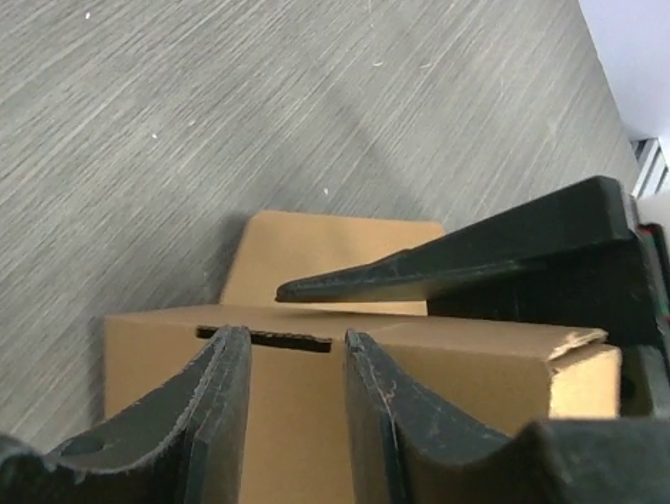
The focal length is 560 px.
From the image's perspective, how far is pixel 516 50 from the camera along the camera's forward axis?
47.3 cm

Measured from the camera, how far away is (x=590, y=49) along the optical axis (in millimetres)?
565

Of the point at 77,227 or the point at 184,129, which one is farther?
the point at 184,129

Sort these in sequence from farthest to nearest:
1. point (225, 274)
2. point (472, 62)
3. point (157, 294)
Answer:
point (472, 62) > point (225, 274) > point (157, 294)

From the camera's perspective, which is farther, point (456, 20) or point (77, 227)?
point (456, 20)

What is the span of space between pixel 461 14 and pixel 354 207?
0.186 meters

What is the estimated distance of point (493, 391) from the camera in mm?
137

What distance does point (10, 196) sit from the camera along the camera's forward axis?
21.9 cm

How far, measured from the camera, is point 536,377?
132 mm

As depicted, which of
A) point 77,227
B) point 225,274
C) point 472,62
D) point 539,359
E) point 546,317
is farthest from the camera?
point 472,62

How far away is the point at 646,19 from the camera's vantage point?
585mm

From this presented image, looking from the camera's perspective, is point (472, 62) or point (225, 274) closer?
point (225, 274)

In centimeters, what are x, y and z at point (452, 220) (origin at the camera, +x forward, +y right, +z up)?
(41.2, 8.5, 2.3)

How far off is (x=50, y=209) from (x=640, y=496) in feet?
0.794

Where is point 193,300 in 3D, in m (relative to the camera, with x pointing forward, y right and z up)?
(0.273, -0.070, -0.024)

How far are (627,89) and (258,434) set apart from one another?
63.7 centimetres

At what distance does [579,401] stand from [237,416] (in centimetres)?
8.7

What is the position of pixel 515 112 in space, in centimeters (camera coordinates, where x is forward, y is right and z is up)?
(47.0, 14.8, 11.5)

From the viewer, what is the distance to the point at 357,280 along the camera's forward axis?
0.672 feet

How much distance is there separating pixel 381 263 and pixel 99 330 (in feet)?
0.427

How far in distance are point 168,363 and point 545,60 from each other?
1.432ft

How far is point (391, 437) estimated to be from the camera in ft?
0.247

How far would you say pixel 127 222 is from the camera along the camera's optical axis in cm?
25.1
